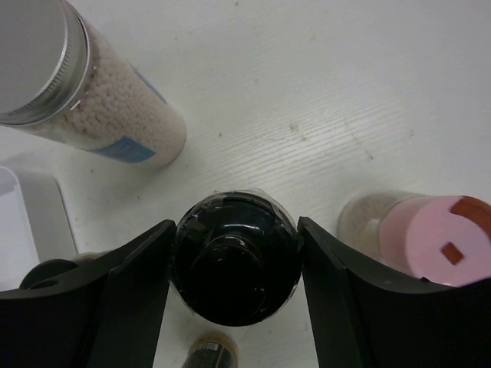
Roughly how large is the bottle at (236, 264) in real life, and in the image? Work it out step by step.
Real size ~ 5.2 cm
Edge pixels: (236, 192), (236, 325)
Size in pixels = 325 - 192 = 133 px
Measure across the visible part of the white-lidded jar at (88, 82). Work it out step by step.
Real size ~ 5.5 cm
Edge pixels: (69, 145), (103, 38)
Size in pixels = sqrt((103 - 69)**2 + (145 - 38)**2) = 112 px
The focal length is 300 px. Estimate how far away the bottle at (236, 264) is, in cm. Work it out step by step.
Depth = focal length * real size / size in pixels = 300 * 5.2 / 133 = 11.7 cm
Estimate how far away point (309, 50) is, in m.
0.254
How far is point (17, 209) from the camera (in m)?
0.261
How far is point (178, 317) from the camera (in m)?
0.245
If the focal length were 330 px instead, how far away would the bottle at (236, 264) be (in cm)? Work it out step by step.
Depth = focal length * real size / size in pixels = 330 * 5.2 / 133 = 12.9 cm
